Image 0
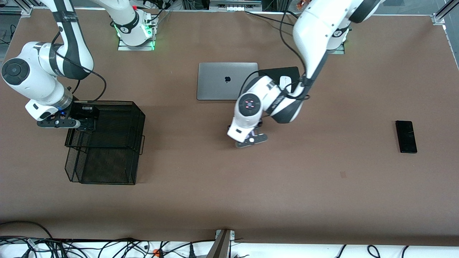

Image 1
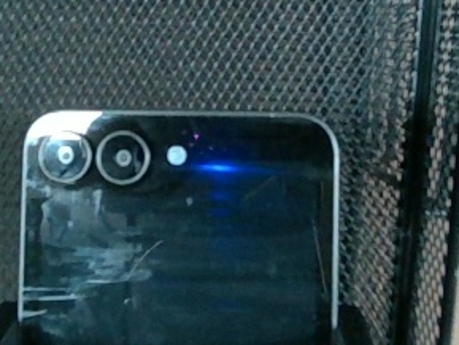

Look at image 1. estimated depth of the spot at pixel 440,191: 17 cm
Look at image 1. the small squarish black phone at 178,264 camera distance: 15 cm
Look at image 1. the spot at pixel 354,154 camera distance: 26 cm
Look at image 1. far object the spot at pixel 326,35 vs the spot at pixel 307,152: The spot at pixel 326,35
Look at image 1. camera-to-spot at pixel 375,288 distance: 22 cm
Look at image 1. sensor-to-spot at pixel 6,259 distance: 30 cm
